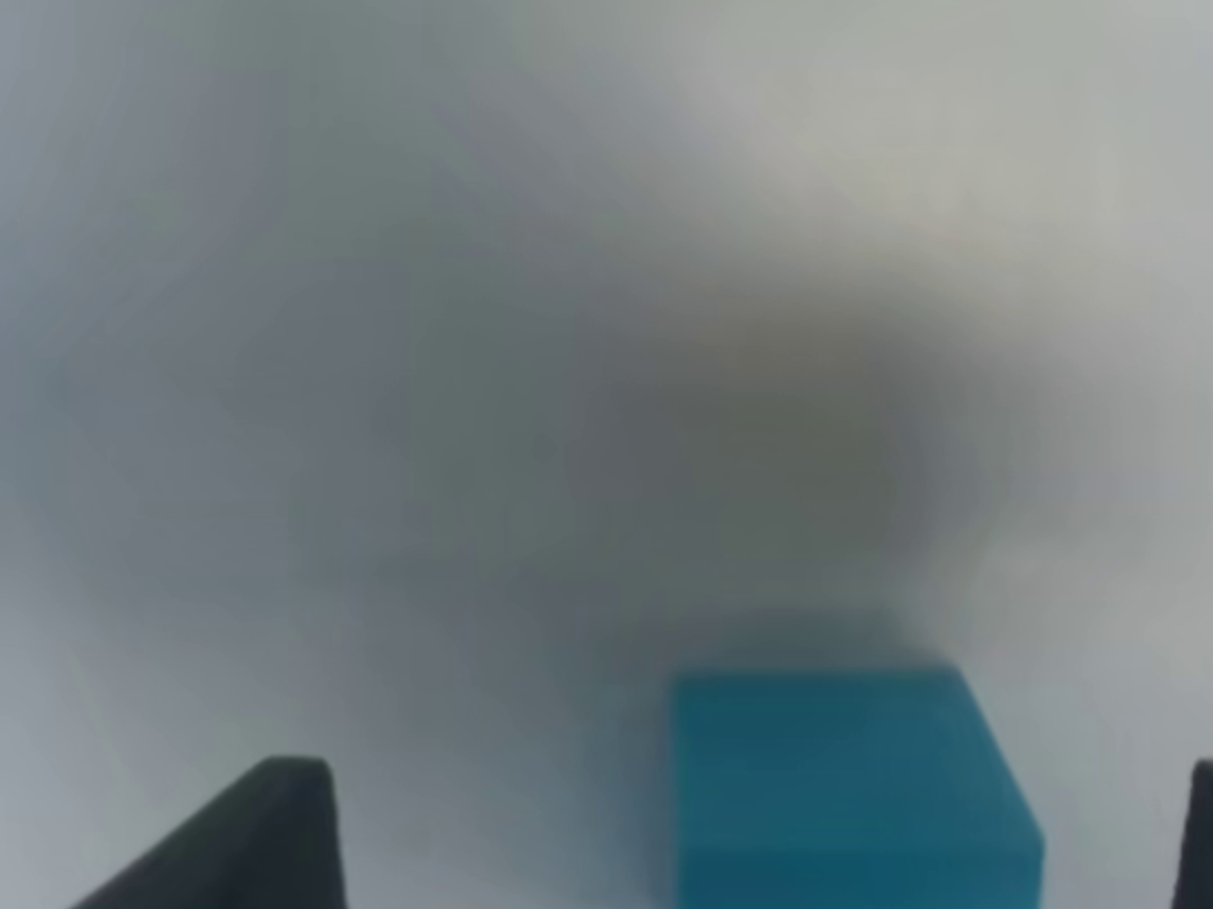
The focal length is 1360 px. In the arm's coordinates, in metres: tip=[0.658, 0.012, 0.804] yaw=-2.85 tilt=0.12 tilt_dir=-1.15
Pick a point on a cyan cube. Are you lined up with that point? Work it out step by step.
Cyan cube: pixel (791, 874)
Where the gripper would land: (762, 605)
Error right in the image ≈ 0.002 m
Error up in the image ≈ -0.014 m
Image right, in the arm's axes = (cos(yaw), sin(yaw)) = (cos(-2.85), sin(-2.85)) = (-0.958, -0.287)
Image up, in the arm's axes = (-sin(yaw), cos(yaw)) = (0.287, -0.958)
Move = error right × image right + error up × image up = 0.002 × (-0.958, -0.287) + (-0.014) × (0.287, -0.958) = (-0.006, 0.013) m
New position = tip + move = (0.658, 0.012) + (-0.006, 0.013) = (0.652, 0.025) m
Length of the move = √((-0.006)² + 0.013²) = 0.014 m
Lined up (within 0.02 m)? 0.014 < 0.02, so yes
